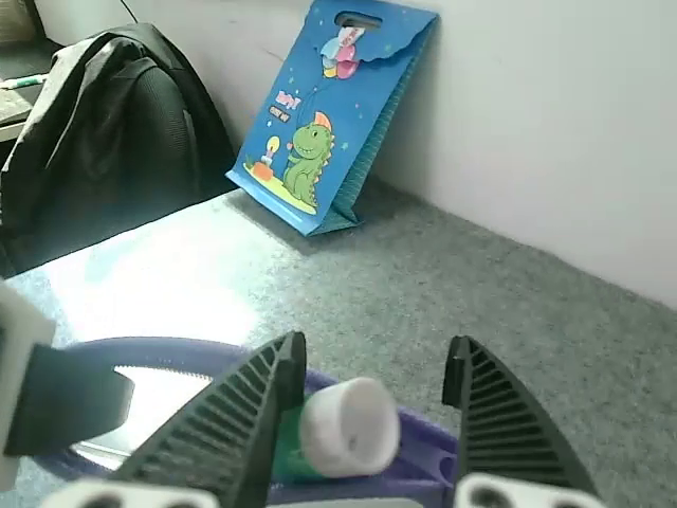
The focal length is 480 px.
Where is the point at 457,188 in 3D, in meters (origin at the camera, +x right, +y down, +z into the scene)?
(0.125, -0.076, 0.550)

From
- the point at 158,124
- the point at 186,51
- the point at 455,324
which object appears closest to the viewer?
the point at 455,324

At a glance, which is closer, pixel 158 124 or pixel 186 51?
pixel 158 124

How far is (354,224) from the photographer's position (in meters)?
0.552

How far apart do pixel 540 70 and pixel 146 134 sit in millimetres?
587

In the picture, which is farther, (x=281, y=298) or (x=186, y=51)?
(x=186, y=51)

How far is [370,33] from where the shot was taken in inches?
20.79

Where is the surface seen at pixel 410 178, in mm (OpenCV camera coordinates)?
(78, -96, 600)

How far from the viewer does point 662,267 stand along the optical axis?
1.357ft

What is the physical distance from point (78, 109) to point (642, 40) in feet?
2.502

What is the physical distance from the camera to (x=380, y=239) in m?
0.533

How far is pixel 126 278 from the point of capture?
503 mm

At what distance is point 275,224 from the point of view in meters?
0.573

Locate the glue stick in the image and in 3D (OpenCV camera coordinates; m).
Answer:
[349,427], at (0.000, 0.042, 0.116)

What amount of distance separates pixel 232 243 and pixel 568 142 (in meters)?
0.361

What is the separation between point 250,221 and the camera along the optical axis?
581 millimetres

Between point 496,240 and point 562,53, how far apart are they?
19.3 cm

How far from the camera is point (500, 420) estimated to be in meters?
0.091
